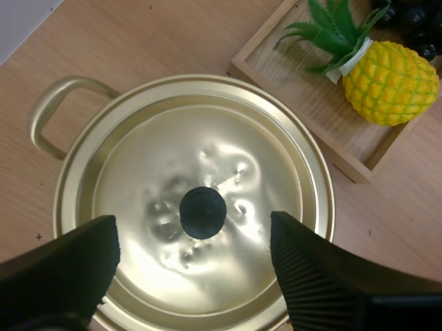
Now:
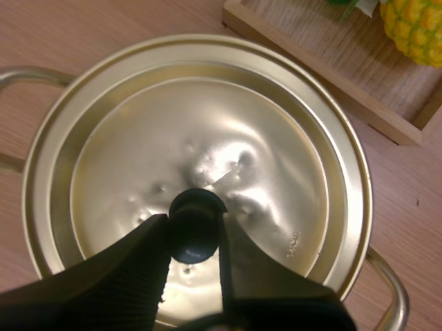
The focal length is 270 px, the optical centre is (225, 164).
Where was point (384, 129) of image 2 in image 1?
[344, 169]
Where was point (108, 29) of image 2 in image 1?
[135, 64]
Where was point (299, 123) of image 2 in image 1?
[283, 148]
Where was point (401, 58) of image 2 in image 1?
[357, 116]
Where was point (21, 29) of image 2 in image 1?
[62, 53]
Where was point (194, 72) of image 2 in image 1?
[210, 101]
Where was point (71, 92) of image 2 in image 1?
[116, 101]
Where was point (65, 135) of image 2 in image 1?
[103, 134]
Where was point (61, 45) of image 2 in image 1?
[93, 70]
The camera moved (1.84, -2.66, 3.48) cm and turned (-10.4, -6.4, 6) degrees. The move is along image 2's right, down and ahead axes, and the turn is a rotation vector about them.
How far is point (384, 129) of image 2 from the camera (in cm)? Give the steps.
Same point in image 1: (344, 169)
Lens distortion: small
With the camera's turn undone = (344, 169) rotated by (10.4, 6.4, -6) degrees = (382, 103)
Parallax in y = 103 - 129 = -26 px
Pixels from centre = 103 - 164 = -61 px
Depth = (focal length * move down - pixels from centre * move ahead) / parallax = (270 * (-2.66) - (-61) * 3.48) / (-26) = (-718.2 - (-212.28)) / (-26) = -505.92 / (-26) = 19.5 cm
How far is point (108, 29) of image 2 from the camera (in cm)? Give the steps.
Same point in image 1: (135, 64)
Lens distortion: small
With the camera's turn undone = (135, 64) rotated by (10.4, 6.4, -6) degrees = (148, 18)
Parallax in x = 148 - 108 = 40 px
Pixels from centre = 148 - 225 = -77 px
Depth = (focal length * move right - pixels from centre * move ahead) / parallax = (270 * 1.84 - (-77) * 3.48) / 40 = (496.8 - (-267.96)) / 40 = 764.76 / 40 = 19.1 cm
